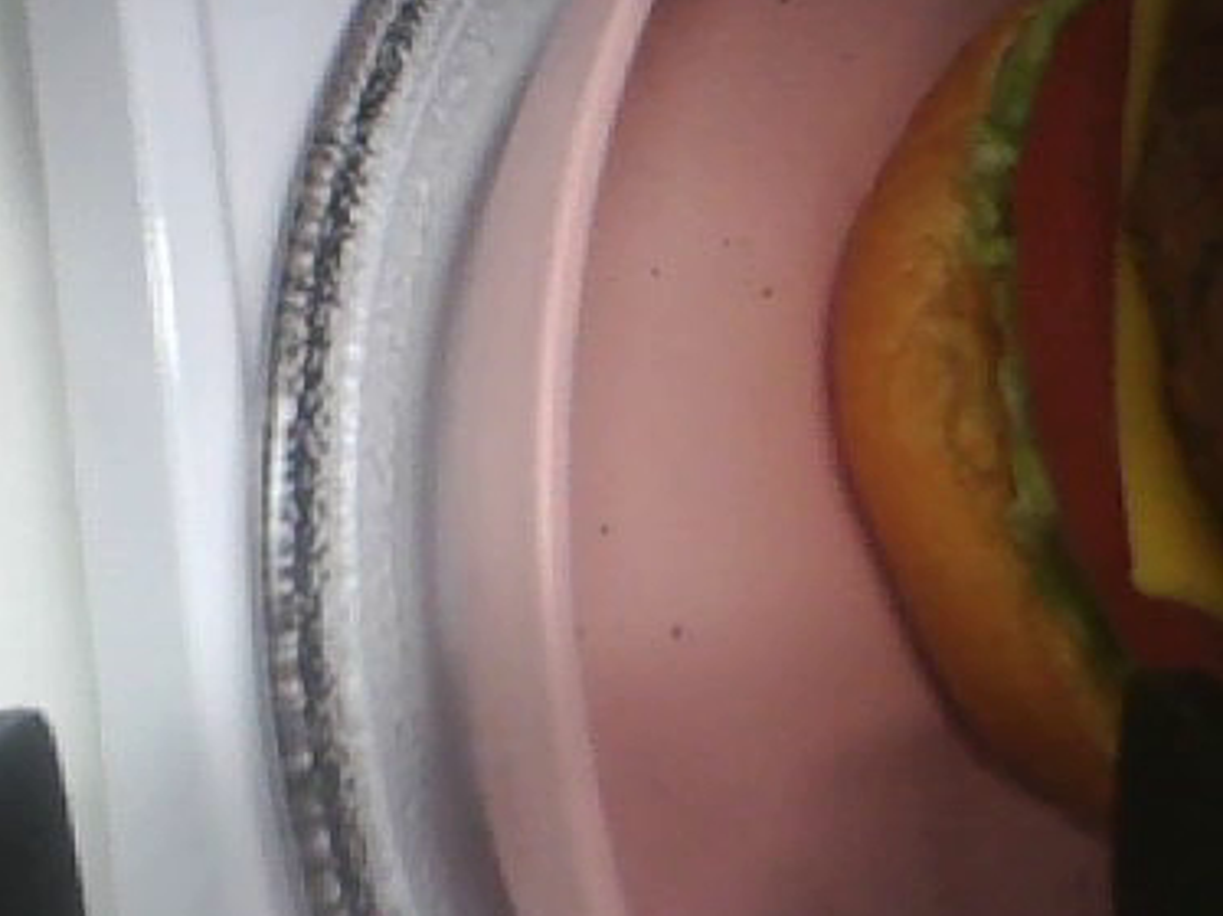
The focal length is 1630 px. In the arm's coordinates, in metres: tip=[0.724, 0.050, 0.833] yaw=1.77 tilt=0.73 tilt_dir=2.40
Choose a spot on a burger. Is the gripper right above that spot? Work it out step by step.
Burger: at (1162, 371)
Going straight down, the gripper lands at: (508, 784)
Error right in the image: about 0.066 m
Error up in the image: about 0.034 m
Image right, in the arm's axes = (cos(yaw), sin(yaw)) = (cos(1.77), sin(1.77)) = (-0.198, 0.980)
Image up, in the arm's axes = (-sin(yaw), cos(yaw)) = (-0.980, -0.198)
Move = error right * image right + error up * image up = 0.066 * (-0.198, 0.980) + 0.034 * (-0.980, -0.198) = (-0.046, 0.058) m
Goal = tip + move = (0.724, 0.050) + (-0.046, 0.058) = (0.678, 0.108) m
Length of the move = sqrt((-0.046)^2 + 0.058^2) = 0.074 m
Lined up (within 0.02 m)? 0.074 >= 0.02, so no
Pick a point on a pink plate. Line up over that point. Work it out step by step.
Pink plate: at (737, 472)
Going straight down, the gripper lands at: (508, 784)
Error right in the image: about 0.048 m
Error up in the image: about 0.023 m
Image right, in the arm's axes = (cos(yaw), sin(yaw)) = (cos(1.77), sin(1.77)) = (-0.198, 0.980)
Image up, in the arm's axes = (-sin(yaw), cos(yaw)) = (-0.980, -0.198)
Move = error right * image right + error up * image up = 0.048 * (-0.198, 0.980) + 0.023 * (-0.980, -0.198) = (-0.032, 0.042) m
Goal = tip + move = (0.724, 0.050) + (-0.032, 0.042) = (0.692, 0.092) m
Length of the move = sqrt((-0.032)^2 + 0.042^2) = 0.053 m
Lined up before the move (within 0.02 m)? 0.053 >= 0.02, so no
